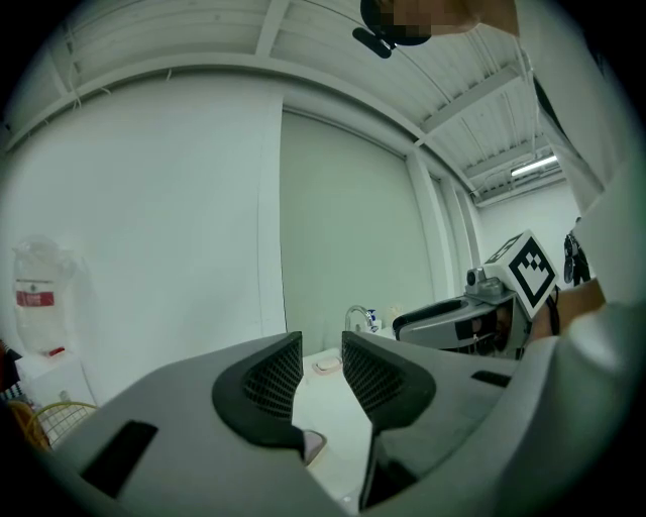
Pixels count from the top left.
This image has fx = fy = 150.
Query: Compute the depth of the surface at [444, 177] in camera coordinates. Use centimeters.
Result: 202.3cm.
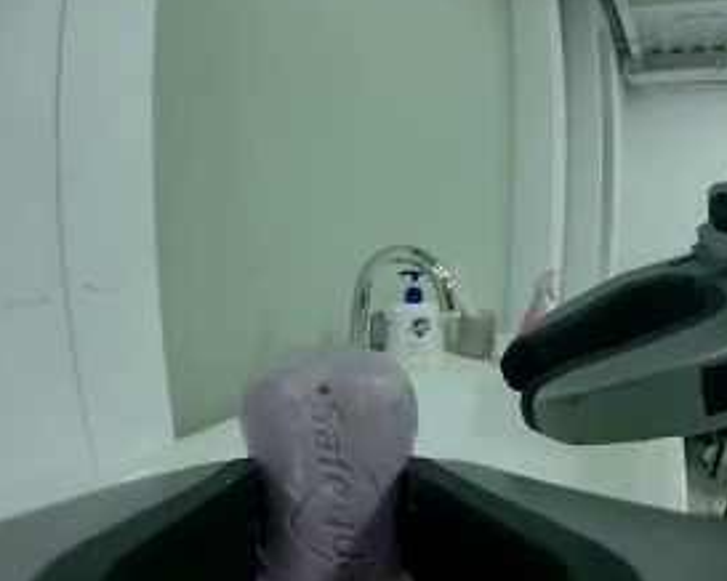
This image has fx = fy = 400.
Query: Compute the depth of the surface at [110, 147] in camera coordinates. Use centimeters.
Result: 33.2cm.
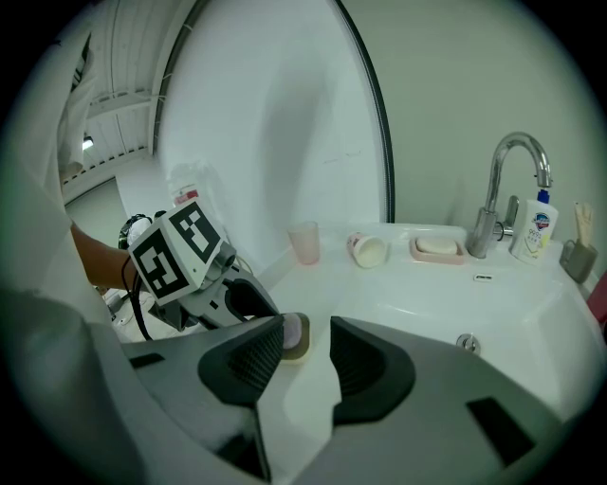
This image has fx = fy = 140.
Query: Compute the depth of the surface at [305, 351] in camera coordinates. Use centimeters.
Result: 16.1cm.
